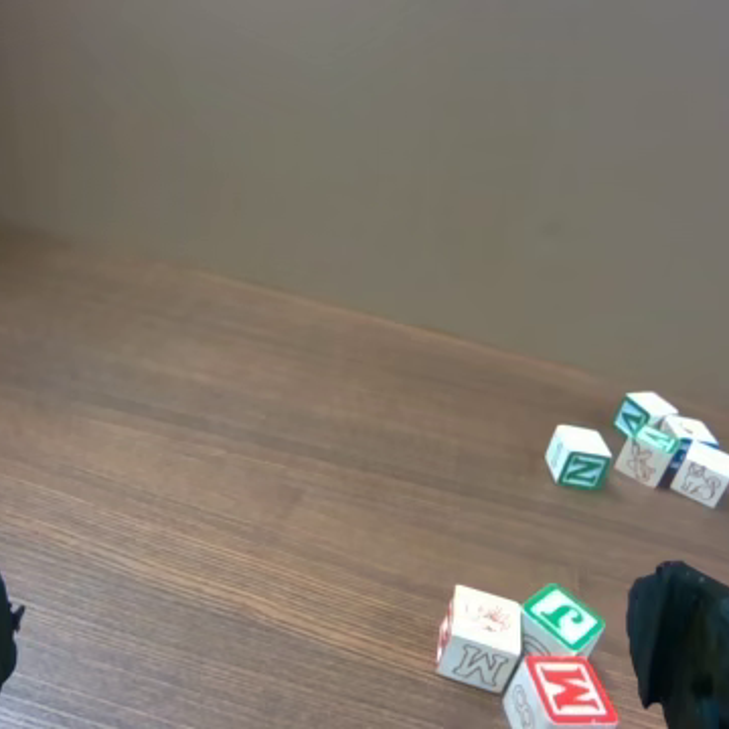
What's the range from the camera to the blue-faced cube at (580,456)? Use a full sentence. The camera is separated from the blue-faced cube at (580,456) by 43.0 centimeters.
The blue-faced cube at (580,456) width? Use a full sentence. Measured across, the blue-faced cube at (580,456) comes to 4.0 centimeters.
